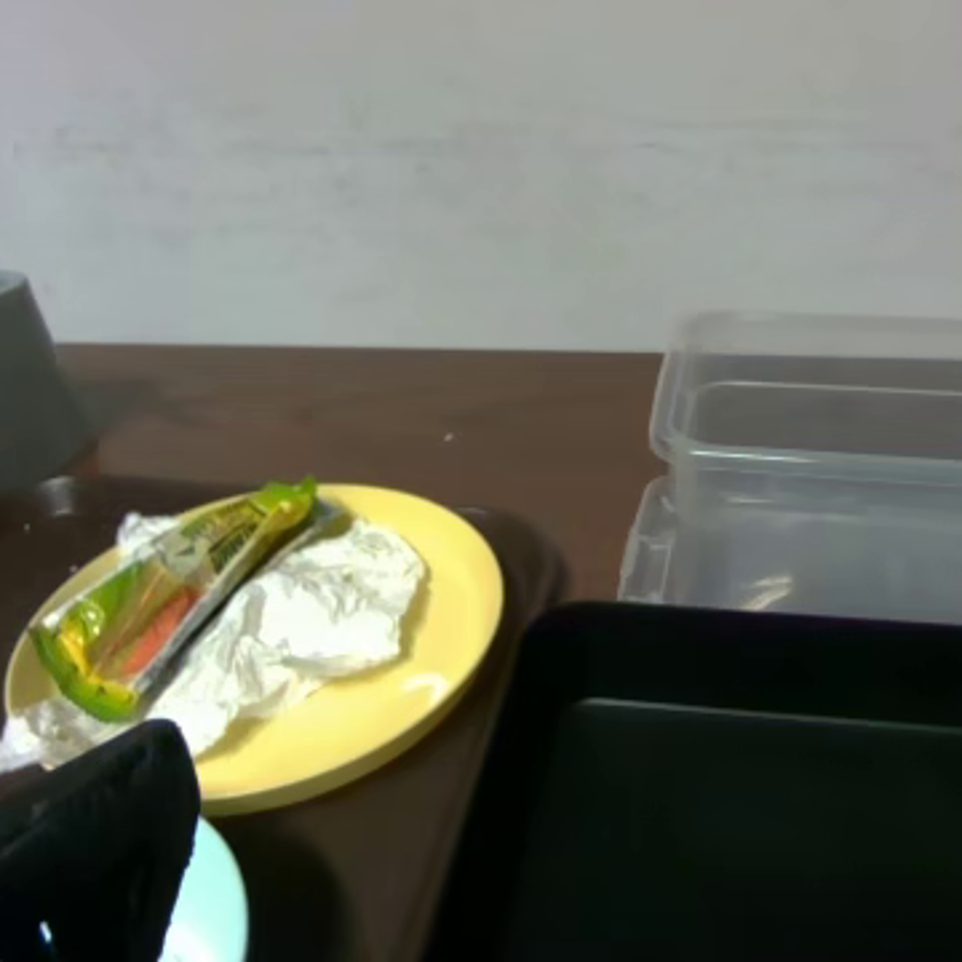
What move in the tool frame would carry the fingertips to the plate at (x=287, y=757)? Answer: left 11.1cm, down 14.1cm, forward 15.9cm
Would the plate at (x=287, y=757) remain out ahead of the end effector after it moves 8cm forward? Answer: yes
